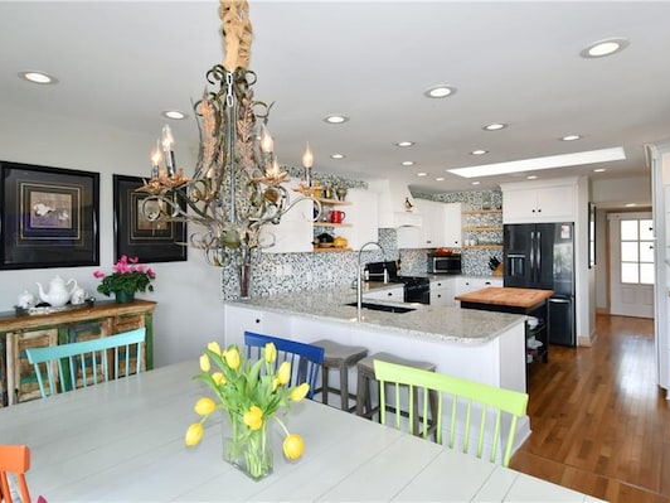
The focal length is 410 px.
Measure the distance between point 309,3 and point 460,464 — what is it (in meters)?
1.62

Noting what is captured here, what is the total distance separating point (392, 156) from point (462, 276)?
3.31 metres

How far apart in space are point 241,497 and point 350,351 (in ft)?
5.88

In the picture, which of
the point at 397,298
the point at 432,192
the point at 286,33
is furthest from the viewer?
the point at 432,192

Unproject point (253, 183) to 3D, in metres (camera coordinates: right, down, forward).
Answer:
(-0.28, -0.23, 1.40)

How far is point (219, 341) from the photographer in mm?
3779

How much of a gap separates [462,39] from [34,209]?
2.75 meters

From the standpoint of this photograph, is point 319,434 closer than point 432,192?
Yes

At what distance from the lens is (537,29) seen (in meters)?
1.74

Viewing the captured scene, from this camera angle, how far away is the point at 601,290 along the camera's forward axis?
8143 millimetres

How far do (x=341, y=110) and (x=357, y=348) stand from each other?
161cm

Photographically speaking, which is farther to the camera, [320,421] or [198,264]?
[198,264]

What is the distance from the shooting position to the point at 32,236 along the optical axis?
2.64 m

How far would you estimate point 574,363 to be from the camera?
4905 millimetres

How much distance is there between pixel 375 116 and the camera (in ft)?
9.32

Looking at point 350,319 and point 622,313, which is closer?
point 350,319

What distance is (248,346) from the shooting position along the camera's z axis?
225 centimetres

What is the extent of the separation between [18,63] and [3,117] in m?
0.84

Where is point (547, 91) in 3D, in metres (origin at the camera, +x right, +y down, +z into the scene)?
(1.22, -0.92, 2.44)

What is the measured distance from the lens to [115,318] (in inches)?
107

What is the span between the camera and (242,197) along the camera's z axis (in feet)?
11.7

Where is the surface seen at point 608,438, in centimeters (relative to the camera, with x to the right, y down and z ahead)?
(196, 133, 304)

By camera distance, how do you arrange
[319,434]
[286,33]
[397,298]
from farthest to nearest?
[397,298] > [286,33] > [319,434]
